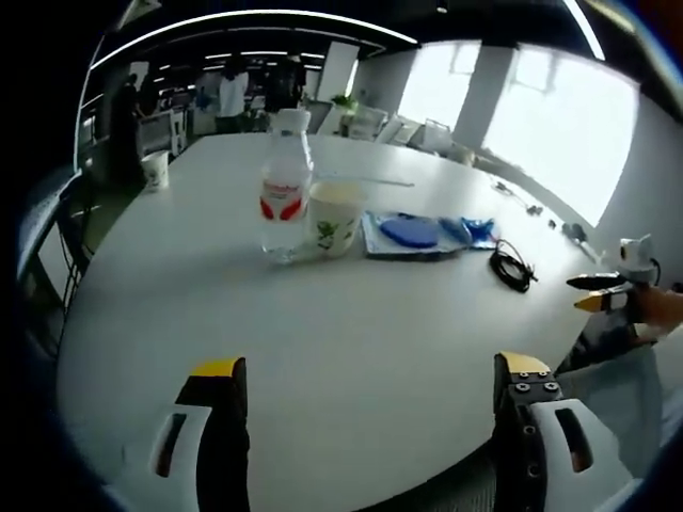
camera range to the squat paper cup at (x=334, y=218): 10 inches
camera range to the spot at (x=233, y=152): 23 inches
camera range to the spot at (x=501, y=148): 84 inches
